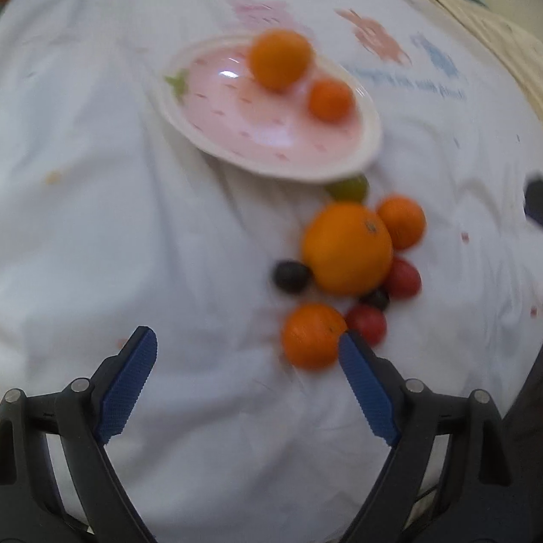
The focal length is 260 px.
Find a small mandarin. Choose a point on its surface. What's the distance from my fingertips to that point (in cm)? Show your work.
Where the fingertips would meet: at (246, 329), depth ≈ 13.1 cm
Small mandarin: at (312, 335), depth ≈ 14.5 cm
Forward = object depth − fingertip depth = 14.5 − 13.1 = 1.4 cm
Right of the fingertips ≈ 3.8 cm
Down from the fingertips ≈ 0.8 cm
Total distance = √(forward² + right² + down²) = √(1.4² + 3.8² + 0.8²) = 4.1 cm
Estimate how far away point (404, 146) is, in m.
0.21
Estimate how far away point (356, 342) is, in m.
0.10
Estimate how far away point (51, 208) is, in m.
0.14
